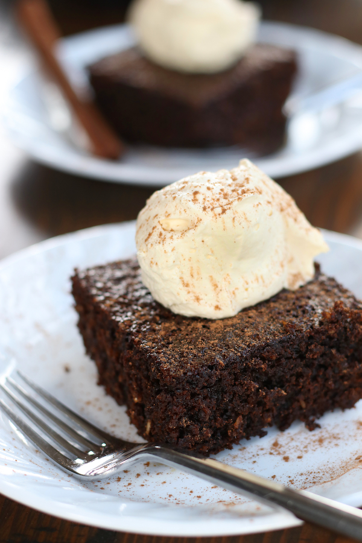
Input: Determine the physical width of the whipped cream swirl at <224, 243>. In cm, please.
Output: 5.1 cm
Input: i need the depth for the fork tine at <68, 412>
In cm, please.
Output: 24.8 cm
